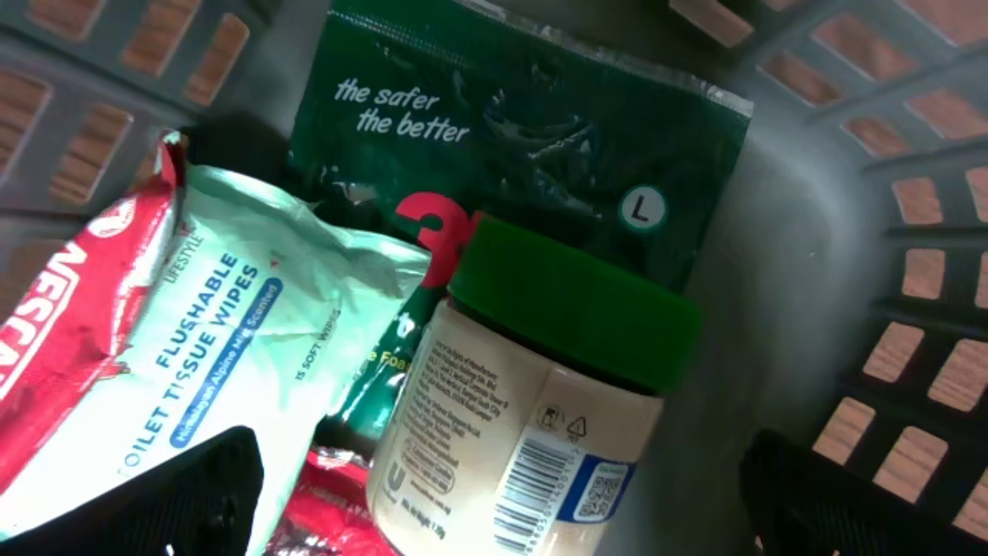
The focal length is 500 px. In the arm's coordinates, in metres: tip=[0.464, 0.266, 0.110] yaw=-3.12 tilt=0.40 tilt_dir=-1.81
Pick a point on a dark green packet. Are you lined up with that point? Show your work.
Dark green packet: pixel (525, 139)
Spot straight below the gripper: (486, 430)
Offset right in the picture: about 0.018 m
Offset up in the picture: about 0.074 m
Picture right, in the arm's axes = (cos(yaw), sin(yaw)) = (cos(-3.12), sin(-3.12)) = (-1.000, -0.022)
Picture up, in the arm's axes = (-sin(yaw), cos(yaw)) = (0.022, -1.000)
Move = offset right * picture right + offset up * picture up = 0.018 * (-1.000, -0.022) + 0.074 * (0.022, -1.000) = (-0.016, -0.074) m
New position = tip + move = (0.464, 0.266) + (-0.016, -0.074) = (0.448, 0.192) m
Length of the move = sqrt((-0.016)^2 + (-0.074)^2) = 0.076 m
Lined up (within 0.02 m)? 0.076 >= 0.02, so no
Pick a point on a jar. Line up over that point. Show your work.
Jar: pixel (531, 403)
Spot straight below the gripper: (486, 430)
Offset right in the picture: about 0.009 m
Offset up in the picture: about 0.007 m
Picture right, in the arm's axes = (cos(yaw), sin(yaw)) = (cos(-3.12), sin(-3.12)) = (-1.000, -0.022)
Picture up, in the arm's axes = (-sin(yaw), cos(yaw)) = (0.022, -1.000)
Move = offset right * picture right + offset up * picture up = 0.009 * (-1.000, -0.022) + 0.007 * (0.022, -1.000) = (-0.009, -0.007) m
New position = tip + move = (0.464, 0.266) + (-0.009, -0.007) = (0.455, 0.259) m
Length of the move = sqrt((-0.009)^2 + (-0.007)^2) = 0.011 m
Lined up before the move (within 0.02 m)? 0.011 < 0.02, so yes
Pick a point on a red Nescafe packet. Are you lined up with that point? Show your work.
Red Nescafe packet: pixel (47, 417)
Spot straight below the gripper: (486, 430)
Offset right in the picture: about -0.102 m
Offset up in the picture: about -0.001 m
Picture right, in the arm's axes = (cos(yaw), sin(yaw)) = (cos(-3.12), sin(-3.12)) = (-1.000, -0.022)
Picture up, in the arm's axes = (-sin(yaw), cos(yaw)) = (0.022, -1.000)
Move = offset right * picture right + offset up * picture up = -0.102 * (-1.000, -0.022) + (-0.001) * (0.022, -1.000) = (0.102, 0.003) m
New position = tip + move = (0.464, 0.266) + (0.102, 0.003) = (0.566, 0.269) m
Length of the move = sqrt(0.102^2 + 0.003^2) = 0.102 m
Lined up (within 0.02 m)? 0.102 >= 0.02, so no
